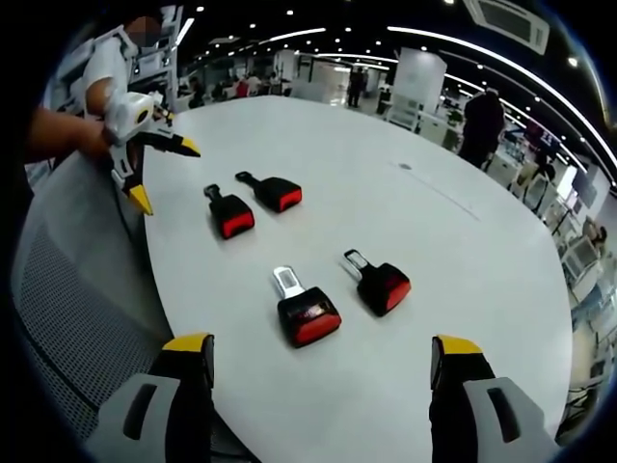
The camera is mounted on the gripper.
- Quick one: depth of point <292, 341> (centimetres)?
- 17.7 centimetres
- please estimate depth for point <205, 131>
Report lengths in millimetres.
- 634 millimetres
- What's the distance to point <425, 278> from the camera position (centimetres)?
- 25.5 centimetres
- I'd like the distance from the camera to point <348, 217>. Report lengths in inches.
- 12.9 inches
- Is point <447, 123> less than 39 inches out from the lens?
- no
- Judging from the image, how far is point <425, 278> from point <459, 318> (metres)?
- 0.079 metres
